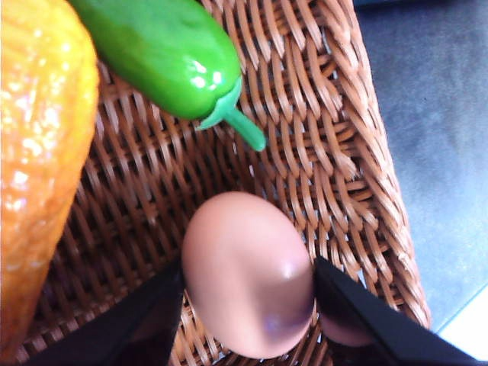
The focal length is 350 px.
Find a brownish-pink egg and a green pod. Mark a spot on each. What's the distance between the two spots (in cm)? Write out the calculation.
Brownish-pink egg: pixel (246, 261), depth ≈ 10.2 cm
Green pod: pixel (166, 46), depth ≈ 9.6 cm
Offset in the image plane ≈ 6.5 cm
Depth offset = 10.2 - 9.6 = 0.6 cm
Distance = √(offset in the image plane² + depth offset²) = √(6.5² + 0.6²) = 6.5 cm
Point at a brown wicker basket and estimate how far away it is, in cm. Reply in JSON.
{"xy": [324, 169], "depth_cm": 12.3}
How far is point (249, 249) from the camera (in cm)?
10.3
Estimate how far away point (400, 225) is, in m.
0.12
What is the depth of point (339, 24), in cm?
10.5
